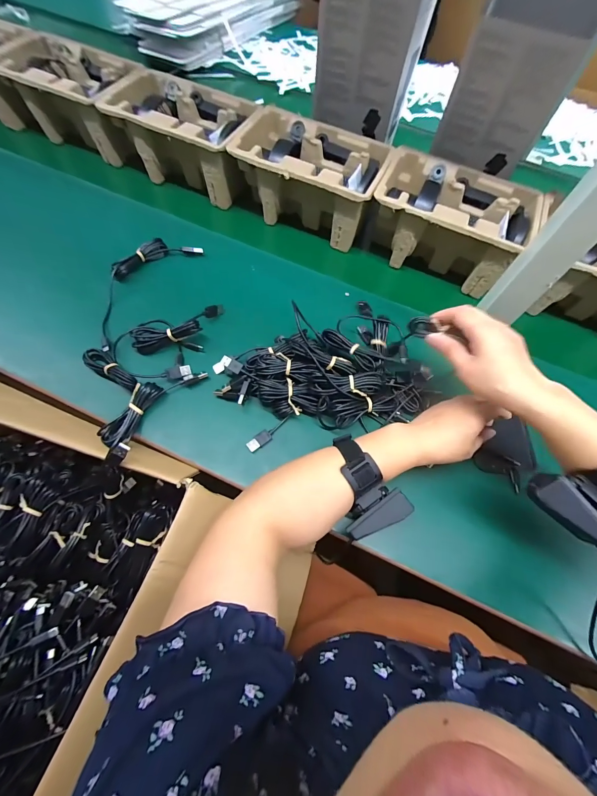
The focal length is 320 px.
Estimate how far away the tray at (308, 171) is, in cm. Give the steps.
Opposite edges: (227, 145), (371, 198)
Physical size: about 25.2 cm
Size in the image = sqrt((371 - 227)^2 + (198 - 145)^2) = 153 px
Distance = focal length * physical size / size in the image = 320 * 25.2 / 153 = 52.7 cm
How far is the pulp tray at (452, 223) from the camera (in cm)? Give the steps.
Opposite edges: (373, 193), (522, 250)
Physical size: about 25.0 cm
Size in the image = sqrt((522 - 373)^2 + (250 - 193)^2) = 160 px
Distance = focal length * physical size / size in the image = 320 * 25.0 / 160 = 50.0 cm
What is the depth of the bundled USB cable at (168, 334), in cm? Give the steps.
Opposite edges: (130, 337), (223, 313)
Physical size: about 13.0 cm
Size in the image = sqrt((223 - 130)^2 + (337 - 313)^2) = 96 px
Distance = focal length * physical size / size in the image = 320 * 13.0 / 96 = 43.3 cm
